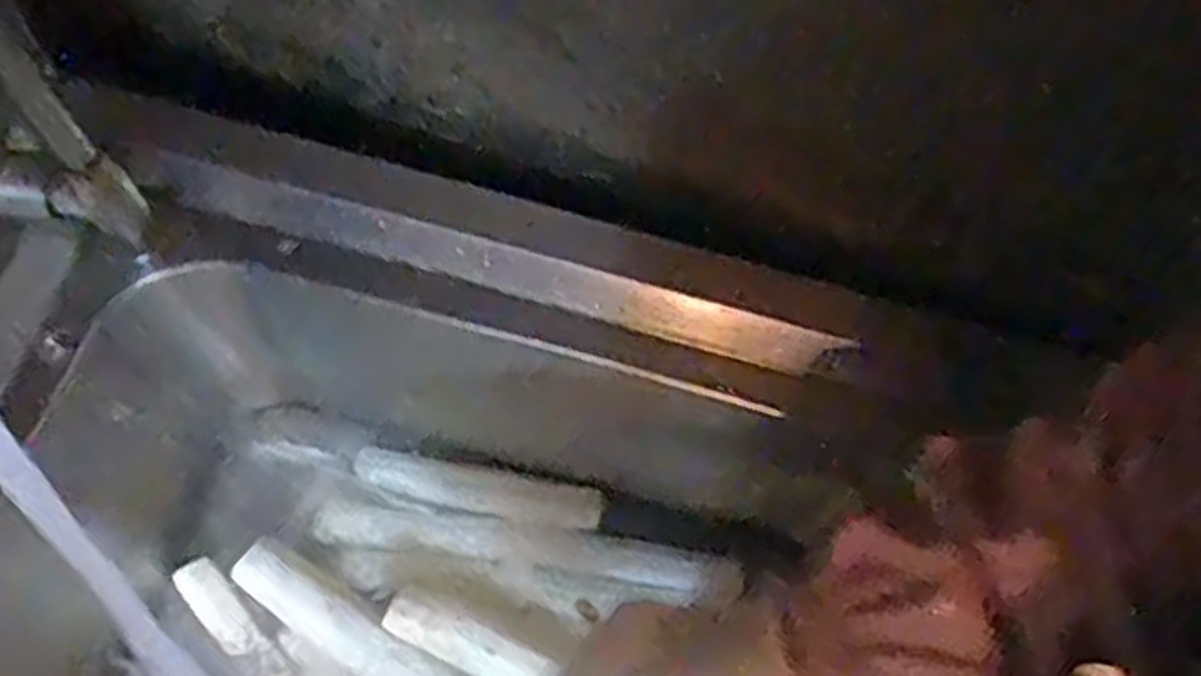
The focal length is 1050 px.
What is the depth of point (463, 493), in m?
0.702
